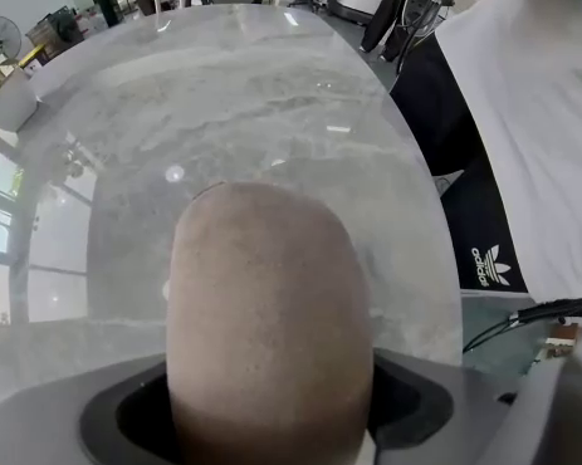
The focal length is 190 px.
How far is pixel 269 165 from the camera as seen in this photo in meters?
0.126

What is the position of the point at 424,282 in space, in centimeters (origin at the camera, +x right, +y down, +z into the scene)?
(9.8, 3.3, 12.2)

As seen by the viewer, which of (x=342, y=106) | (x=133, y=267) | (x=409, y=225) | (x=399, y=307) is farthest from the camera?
(x=342, y=106)

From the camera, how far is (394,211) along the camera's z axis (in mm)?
134

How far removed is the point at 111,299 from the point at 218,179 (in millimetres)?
102

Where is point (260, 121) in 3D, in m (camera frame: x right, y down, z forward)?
(-0.022, -0.086, 0.138)

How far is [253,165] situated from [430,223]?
14.2 cm

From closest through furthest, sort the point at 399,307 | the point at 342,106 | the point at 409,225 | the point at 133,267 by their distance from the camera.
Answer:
1. the point at 133,267
2. the point at 399,307
3. the point at 409,225
4. the point at 342,106

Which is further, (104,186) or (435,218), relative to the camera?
(435,218)

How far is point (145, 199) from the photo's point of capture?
104 millimetres

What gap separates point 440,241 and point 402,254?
0.044 m

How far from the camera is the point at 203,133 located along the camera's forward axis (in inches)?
4.97

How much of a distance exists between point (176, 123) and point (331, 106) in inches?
5.08

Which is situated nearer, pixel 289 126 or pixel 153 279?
pixel 153 279

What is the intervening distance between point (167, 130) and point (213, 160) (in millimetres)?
51

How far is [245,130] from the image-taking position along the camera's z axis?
0.436 ft

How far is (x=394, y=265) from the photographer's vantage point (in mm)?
121

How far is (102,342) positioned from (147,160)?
127 millimetres

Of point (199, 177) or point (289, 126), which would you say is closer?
point (199, 177)

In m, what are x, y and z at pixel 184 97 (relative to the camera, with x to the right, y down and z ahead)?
(-0.088, -0.121, 0.136)

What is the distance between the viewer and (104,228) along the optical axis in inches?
3.66

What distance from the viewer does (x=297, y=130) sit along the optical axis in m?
0.141

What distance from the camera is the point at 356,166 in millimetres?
140
